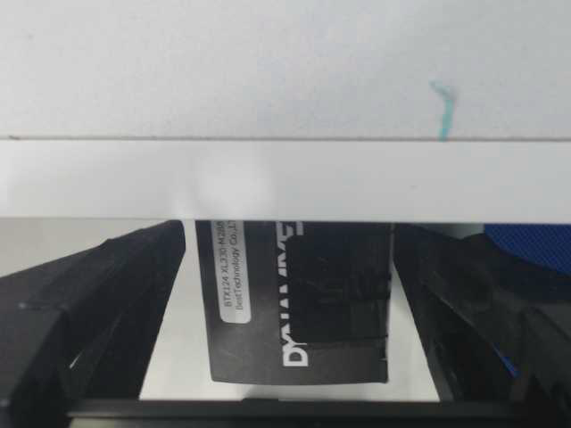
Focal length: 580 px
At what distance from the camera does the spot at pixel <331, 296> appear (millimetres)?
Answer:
That's 141 mm.
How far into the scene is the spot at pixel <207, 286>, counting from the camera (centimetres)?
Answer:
Roughly 14.4 cm from the viewpoint.
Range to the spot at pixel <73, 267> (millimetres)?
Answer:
Depth: 109 mm.
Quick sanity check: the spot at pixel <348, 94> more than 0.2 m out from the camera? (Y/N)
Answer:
N
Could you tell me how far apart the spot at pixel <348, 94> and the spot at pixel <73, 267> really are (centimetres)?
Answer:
Best guess: 6.0 cm.
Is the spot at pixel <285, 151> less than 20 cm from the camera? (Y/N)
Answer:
Y
